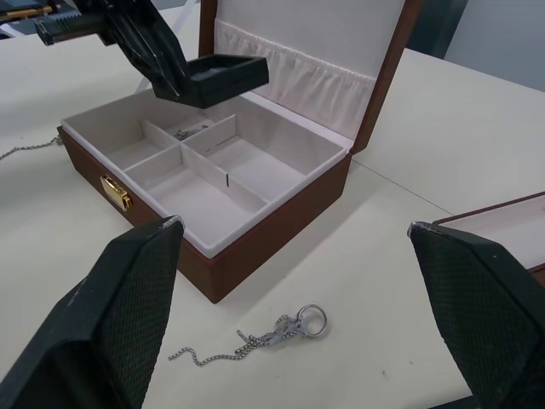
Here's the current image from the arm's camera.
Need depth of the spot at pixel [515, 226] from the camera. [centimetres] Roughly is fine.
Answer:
30
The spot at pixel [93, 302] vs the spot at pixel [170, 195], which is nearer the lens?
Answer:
spot at pixel [93, 302]
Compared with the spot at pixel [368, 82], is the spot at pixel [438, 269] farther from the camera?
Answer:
no
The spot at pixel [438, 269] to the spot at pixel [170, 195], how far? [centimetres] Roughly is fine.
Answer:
27
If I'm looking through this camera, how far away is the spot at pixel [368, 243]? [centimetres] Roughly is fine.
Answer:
30
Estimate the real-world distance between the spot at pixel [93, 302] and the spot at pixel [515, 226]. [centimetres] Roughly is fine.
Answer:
35
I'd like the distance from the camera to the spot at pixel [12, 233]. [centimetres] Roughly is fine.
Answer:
29
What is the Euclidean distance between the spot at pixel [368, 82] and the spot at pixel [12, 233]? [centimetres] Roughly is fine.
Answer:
34
